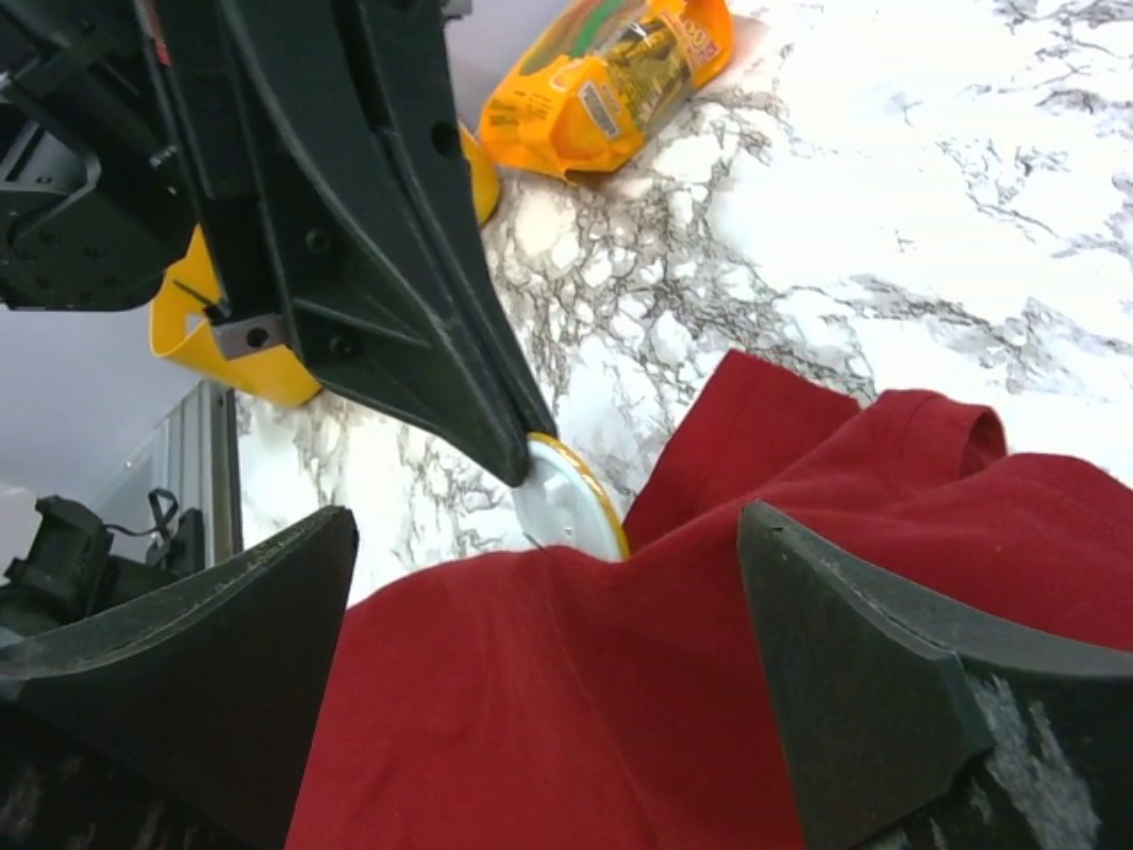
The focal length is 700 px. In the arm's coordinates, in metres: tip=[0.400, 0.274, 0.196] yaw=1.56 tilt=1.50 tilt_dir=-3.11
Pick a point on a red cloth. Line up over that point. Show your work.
Red cloth: at (533, 700)
Going straight down, the gripper lands at: (563, 535)
Offset right in the image: about -0.124 m
Offset up in the image: about 0.016 m (measured in the arm's xy plane; from this camera angle, the point appears below the landing spot)
Image right, in the arm's axes = (cos(yaw), sin(yaw)) = (cos(1.56), sin(1.56)) = (0.011, 1.000)
Image up, in the arm's axes = (-sin(yaw), cos(yaw)) = (-1.000, 0.011)
Move = offset right * image right + offset up * image up = -0.124 * (0.011, 1.000) + 0.016 * (-1.000, 0.011) = (-0.017, -0.124) m
New position = tip + move = (0.400, 0.274) + (-0.017, -0.124) = (0.383, 0.150) m
Distance to move = sqrt((-0.017)^2 + (-0.124)^2) = 0.125 m
Lined up before the move (within 0.02 m)? 0.125 >= 0.02, so no
